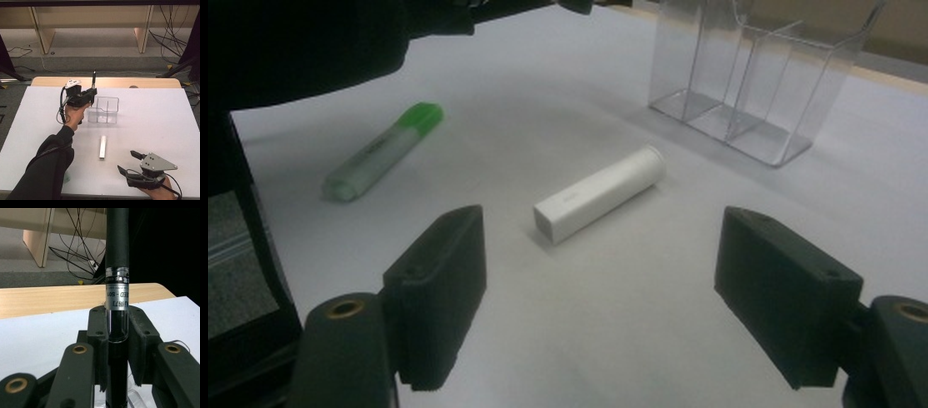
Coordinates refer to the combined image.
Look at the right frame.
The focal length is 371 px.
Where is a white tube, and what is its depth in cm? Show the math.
Position in the image: (600, 193)
Opposite edges: (591, 175), (610, 211)
Size in the image = sqrt((610 - 591)^2 + (211 - 175)^2) = 41 px
Actual size: about 2.3 cm
Depth = focal length * actual size / size in the image = 371 * 2.3 / 41 = 20.8 cm
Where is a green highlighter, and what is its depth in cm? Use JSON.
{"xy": [382, 150], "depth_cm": 26.6}
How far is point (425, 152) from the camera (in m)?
0.287
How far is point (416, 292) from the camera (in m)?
0.065
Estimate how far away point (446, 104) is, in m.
0.345
